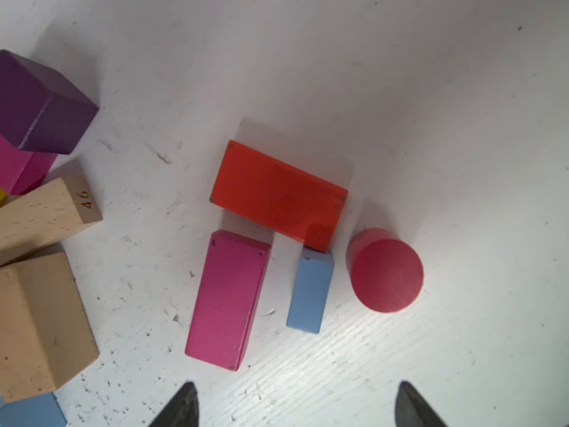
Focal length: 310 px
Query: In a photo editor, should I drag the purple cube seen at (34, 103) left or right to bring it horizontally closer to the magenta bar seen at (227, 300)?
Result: right
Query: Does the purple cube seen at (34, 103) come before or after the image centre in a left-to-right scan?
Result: before
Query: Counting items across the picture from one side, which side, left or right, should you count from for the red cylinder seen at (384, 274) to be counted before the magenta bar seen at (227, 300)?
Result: right
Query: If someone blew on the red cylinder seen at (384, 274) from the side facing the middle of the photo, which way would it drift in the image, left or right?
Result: right
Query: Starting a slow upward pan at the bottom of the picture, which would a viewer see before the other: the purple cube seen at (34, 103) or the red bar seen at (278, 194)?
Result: the red bar
